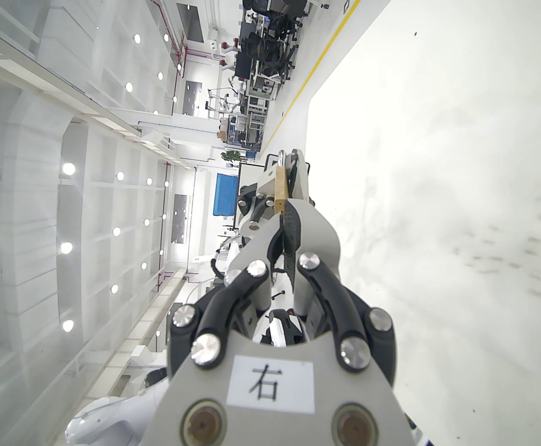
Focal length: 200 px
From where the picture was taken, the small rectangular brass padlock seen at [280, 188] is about 16.6 cm away.
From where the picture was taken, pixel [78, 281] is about 315.7 cm away.
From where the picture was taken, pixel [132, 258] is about 472.4 cm away.
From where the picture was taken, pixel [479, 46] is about 17.4 cm away.
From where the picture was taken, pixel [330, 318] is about 6.9 cm away.
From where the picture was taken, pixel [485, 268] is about 16.7 cm away.
